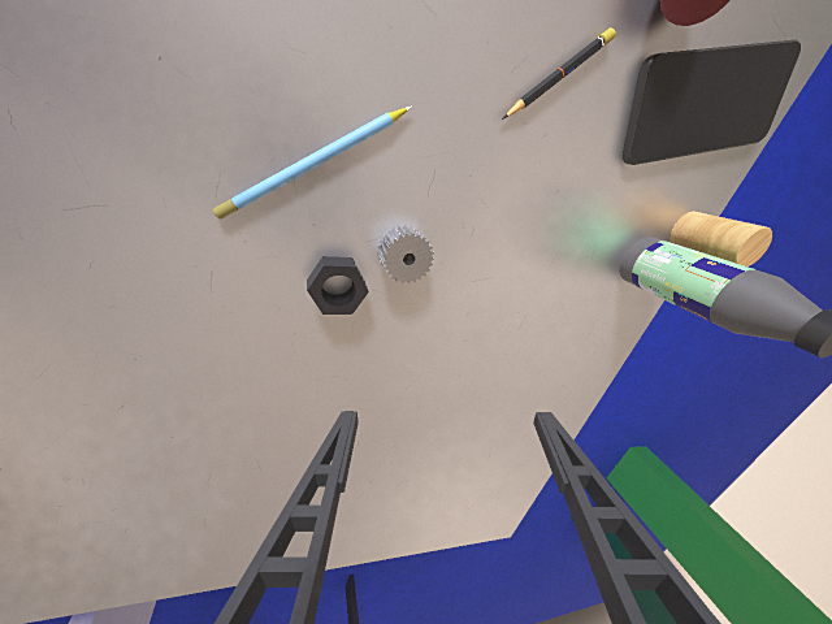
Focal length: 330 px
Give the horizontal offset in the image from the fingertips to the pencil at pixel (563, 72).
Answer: Roughly 8.9 cm right for the pencil at pixel (563, 72).
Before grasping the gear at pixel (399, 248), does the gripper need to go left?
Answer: Yes
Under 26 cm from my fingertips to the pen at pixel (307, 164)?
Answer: Yes
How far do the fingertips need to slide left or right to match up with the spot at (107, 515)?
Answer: Around 29.5 cm left.
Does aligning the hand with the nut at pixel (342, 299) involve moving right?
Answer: No
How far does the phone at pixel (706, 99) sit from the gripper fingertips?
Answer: About 34.0 cm from the phone at pixel (706, 99).
